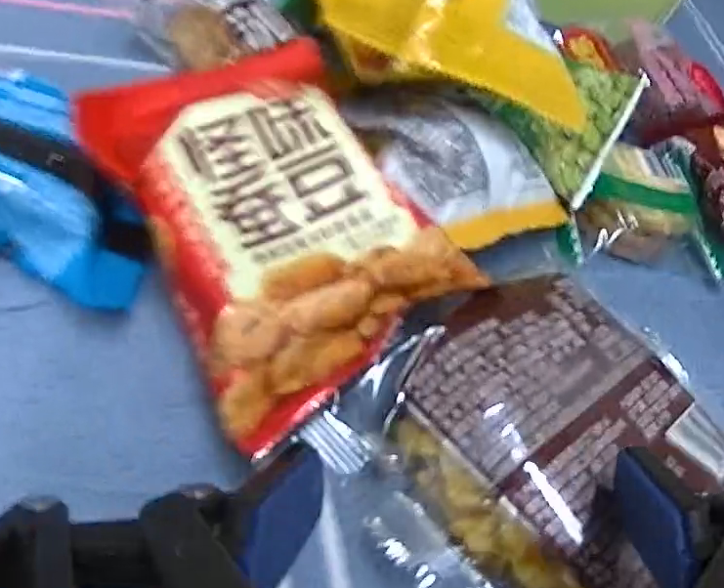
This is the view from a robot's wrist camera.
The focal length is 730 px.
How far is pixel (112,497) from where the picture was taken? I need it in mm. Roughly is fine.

150

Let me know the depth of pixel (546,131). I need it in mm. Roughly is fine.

243

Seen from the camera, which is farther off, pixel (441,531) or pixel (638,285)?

pixel (638,285)

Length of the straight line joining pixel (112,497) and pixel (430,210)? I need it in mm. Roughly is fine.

115

